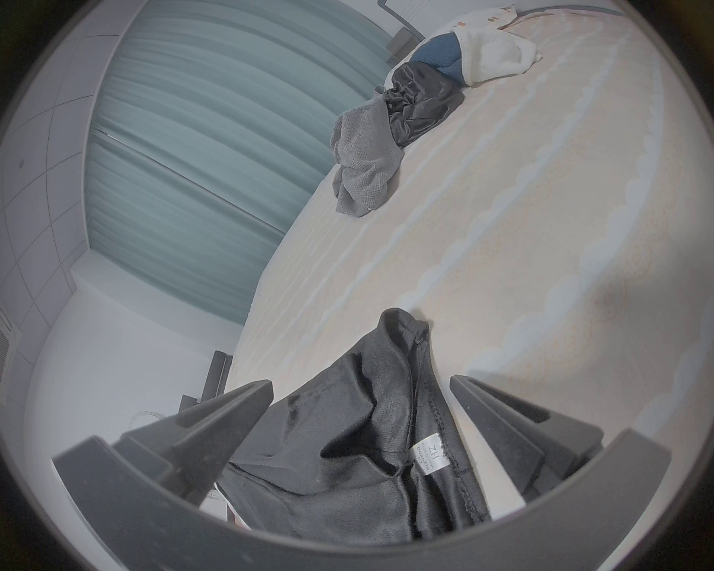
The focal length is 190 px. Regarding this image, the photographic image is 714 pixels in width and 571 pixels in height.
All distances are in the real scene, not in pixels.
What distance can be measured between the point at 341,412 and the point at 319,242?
37.3 centimetres

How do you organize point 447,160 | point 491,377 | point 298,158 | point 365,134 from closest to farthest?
point 491,377, point 447,160, point 365,134, point 298,158

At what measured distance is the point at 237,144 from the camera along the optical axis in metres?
1.039

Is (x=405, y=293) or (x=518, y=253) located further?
(x=405, y=293)

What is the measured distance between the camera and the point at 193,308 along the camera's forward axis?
203.6cm

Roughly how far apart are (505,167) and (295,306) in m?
0.390

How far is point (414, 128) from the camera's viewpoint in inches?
10.54

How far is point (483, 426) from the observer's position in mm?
58

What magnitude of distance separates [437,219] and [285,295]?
0.432 metres

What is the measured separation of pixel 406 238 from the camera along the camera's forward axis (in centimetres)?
19.0

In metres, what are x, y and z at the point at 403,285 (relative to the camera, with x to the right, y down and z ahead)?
(0.041, -0.001, 0.167)

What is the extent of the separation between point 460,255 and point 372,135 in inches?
10.27

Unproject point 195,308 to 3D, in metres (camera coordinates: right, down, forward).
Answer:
(-2.124, 0.294, 2.076)

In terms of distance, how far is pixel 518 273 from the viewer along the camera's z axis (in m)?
0.092

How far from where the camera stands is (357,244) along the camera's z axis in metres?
0.274

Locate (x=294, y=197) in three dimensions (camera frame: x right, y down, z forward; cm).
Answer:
(-48.5, -68.9, 138.5)

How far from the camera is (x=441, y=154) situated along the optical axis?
0.199 meters

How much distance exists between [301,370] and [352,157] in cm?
31.4

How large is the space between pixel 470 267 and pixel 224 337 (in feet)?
9.140

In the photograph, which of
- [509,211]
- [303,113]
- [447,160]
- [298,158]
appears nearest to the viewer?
[509,211]

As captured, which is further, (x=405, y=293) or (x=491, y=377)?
(x=405, y=293)

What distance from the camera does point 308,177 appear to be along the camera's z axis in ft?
4.247

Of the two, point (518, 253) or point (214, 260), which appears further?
point (214, 260)
